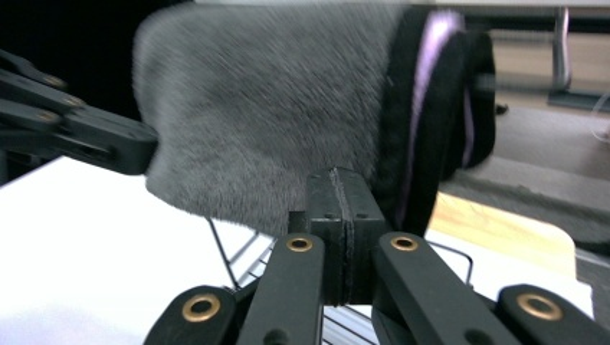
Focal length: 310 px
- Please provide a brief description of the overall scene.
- A dark mechanical gripper with brass-coloured fittings occupies the foreground, in front of a soft grey item with a black and lilac edge. Beneath the item are a wire frame and a white surface. Another dark mechanical part extends in from the left, and the background is blurred.
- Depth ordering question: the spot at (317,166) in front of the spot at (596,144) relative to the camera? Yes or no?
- yes
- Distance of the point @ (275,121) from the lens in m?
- 0.140 m
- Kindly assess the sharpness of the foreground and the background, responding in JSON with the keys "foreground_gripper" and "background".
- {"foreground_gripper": "mostly sharp", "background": "blurred"}
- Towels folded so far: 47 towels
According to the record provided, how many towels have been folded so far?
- A total of 47 towels have been folded so far.
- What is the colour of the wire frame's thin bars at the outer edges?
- Black or dark grey
